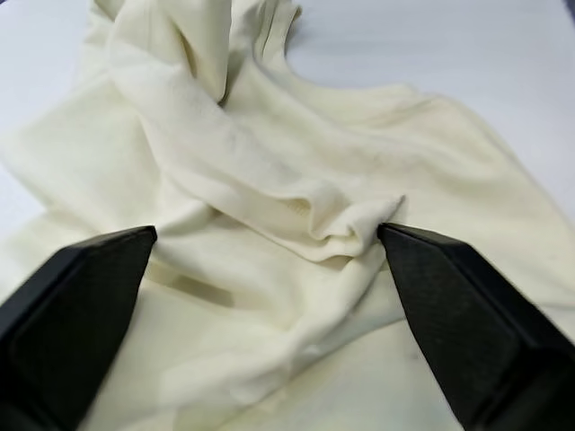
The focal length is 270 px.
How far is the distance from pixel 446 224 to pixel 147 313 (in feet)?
0.356

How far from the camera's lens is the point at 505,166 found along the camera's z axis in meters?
0.101

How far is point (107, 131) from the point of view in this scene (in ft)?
0.421

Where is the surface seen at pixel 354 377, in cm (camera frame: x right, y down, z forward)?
(1.9, 4.3, 7.7)

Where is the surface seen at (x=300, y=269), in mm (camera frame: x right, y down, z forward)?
(5, 15, 94)

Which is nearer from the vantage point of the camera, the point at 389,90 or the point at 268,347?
the point at 268,347

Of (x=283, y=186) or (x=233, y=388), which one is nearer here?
(x=233, y=388)

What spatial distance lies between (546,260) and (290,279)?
8.2 centimetres

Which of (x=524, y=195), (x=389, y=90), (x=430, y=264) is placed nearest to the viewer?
(x=430, y=264)

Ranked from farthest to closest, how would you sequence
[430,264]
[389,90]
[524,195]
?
[389,90]
[524,195]
[430,264]

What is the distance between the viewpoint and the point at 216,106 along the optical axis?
0.125 m

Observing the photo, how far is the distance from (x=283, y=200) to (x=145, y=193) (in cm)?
6.0

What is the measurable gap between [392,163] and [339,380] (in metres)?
0.082

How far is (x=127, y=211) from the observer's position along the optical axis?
112 millimetres

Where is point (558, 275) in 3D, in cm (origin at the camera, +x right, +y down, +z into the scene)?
(8.5, 1.5, 8.4)

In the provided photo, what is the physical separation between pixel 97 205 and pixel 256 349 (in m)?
0.090

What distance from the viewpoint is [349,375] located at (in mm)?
77

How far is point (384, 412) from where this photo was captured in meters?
0.073

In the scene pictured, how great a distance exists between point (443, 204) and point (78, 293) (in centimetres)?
11.7

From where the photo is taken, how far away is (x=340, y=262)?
92 mm

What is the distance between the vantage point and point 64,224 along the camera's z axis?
0.381 ft

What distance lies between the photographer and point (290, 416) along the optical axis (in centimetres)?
7.4

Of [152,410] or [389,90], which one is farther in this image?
[389,90]
